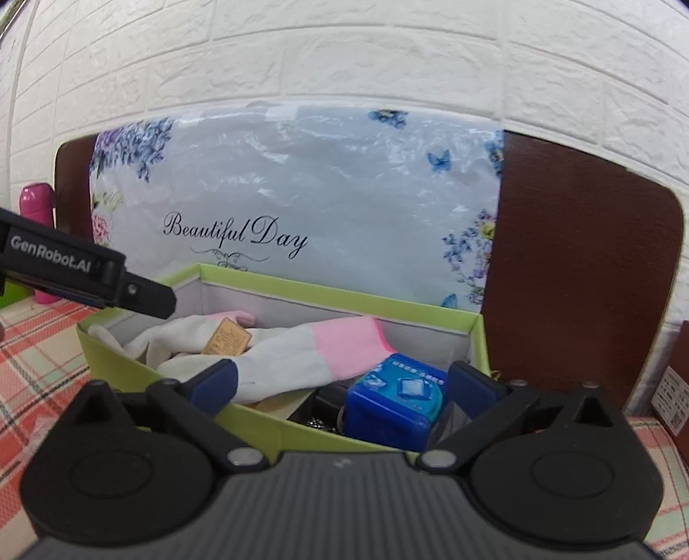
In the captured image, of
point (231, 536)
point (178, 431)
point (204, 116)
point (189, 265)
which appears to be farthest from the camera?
point (189, 265)

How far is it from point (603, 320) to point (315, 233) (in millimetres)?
275

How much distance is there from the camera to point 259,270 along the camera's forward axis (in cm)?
30.3

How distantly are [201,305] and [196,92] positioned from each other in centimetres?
23.6

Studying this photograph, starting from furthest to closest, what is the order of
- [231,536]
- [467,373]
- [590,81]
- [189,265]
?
[189,265] > [590,81] > [467,373] > [231,536]

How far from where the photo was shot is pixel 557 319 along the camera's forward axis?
0.799ft

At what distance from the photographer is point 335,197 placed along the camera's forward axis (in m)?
0.266

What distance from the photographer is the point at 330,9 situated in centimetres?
23.6

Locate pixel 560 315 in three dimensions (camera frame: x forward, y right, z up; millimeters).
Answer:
(242, 188, -30)

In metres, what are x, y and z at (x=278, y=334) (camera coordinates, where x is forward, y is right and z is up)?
(0.240, -0.049, -0.040)

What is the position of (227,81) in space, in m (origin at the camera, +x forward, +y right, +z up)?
(0.282, -0.120, 0.206)

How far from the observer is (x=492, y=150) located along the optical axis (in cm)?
22.3

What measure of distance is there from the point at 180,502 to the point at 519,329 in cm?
28.0

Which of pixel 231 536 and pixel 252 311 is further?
pixel 252 311

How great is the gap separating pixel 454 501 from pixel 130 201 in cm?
41.2

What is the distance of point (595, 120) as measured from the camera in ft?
0.673

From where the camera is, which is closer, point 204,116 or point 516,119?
point 516,119

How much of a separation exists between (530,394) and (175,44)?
0.452 m

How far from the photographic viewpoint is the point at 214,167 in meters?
0.286

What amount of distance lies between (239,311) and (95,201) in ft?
0.872

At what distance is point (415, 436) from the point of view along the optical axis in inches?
6.48

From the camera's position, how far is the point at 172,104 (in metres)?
0.304

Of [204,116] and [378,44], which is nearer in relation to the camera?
[378,44]
